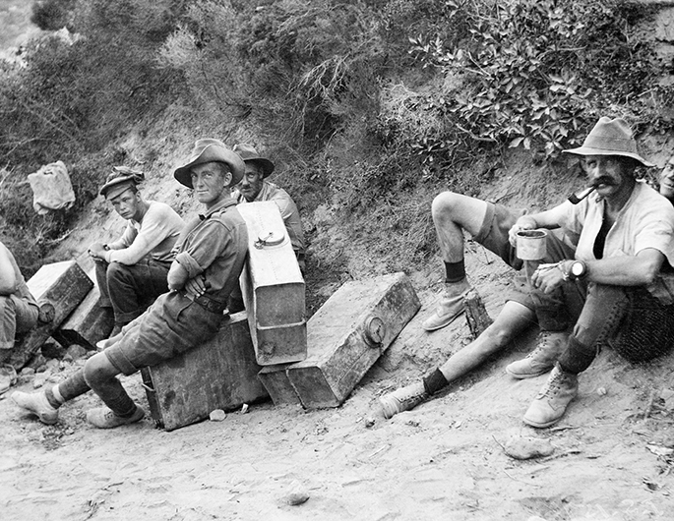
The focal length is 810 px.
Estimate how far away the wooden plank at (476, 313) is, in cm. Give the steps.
Edges: (466, 294), (484, 330)
Physical size ~ 26.5 cm
Size in the image = sqrt((484 - 466)**2 + (330 - 294)**2) = 40 px
Depth = focal length * physical size / size in the image = 810 * 26.5 / 40 = 536.6 cm
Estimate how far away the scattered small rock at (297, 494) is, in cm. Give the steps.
Edges: (296, 480), (296, 506)
Physical size ~ 13.0 cm
Size in the image = 506 - 480 = 26 px
Depth = focal length * physical size / size in the image = 810 * 13.0 / 26 = 405.0 cm
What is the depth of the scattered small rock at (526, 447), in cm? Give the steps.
Edges: (504, 448), (554, 448)
Physical size ~ 25.1 cm
Size in the image = 554 - 504 = 50 px
Depth = focal length * physical size / size in the image = 810 * 25.1 / 50 = 406.6 cm
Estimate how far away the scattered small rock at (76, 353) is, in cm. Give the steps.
Edges: (65, 352), (86, 352)
Physical size ~ 20.4 cm
Size in the image = 86 - 65 = 21 px
Depth = focal length * physical size / size in the image = 810 * 20.4 / 21 = 786.9 cm
